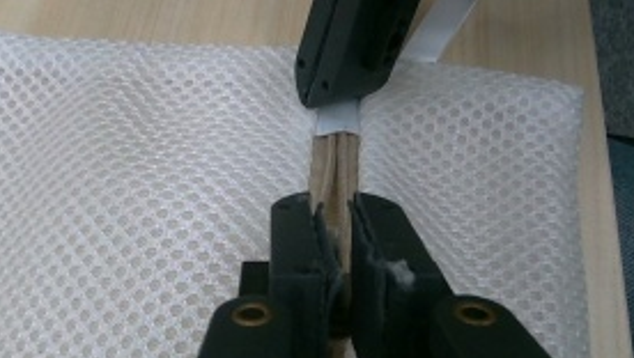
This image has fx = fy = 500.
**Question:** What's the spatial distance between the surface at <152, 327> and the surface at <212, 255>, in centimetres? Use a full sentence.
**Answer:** The 3D distance between the surface at <152, 327> and the surface at <212, 255> comes to 2.3 cm.

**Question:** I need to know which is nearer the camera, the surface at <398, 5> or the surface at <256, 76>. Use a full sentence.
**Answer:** When the surface at <398, 5> and the surface at <256, 76> are compared by distance to the camera, the closer is the surface at <398, 5>.

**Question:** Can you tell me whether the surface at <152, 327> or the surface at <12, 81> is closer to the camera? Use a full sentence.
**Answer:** The surface at <152, 327> and the surface at <12, 81> differ in depth, and the closer of them is the surface at <152, 327>.

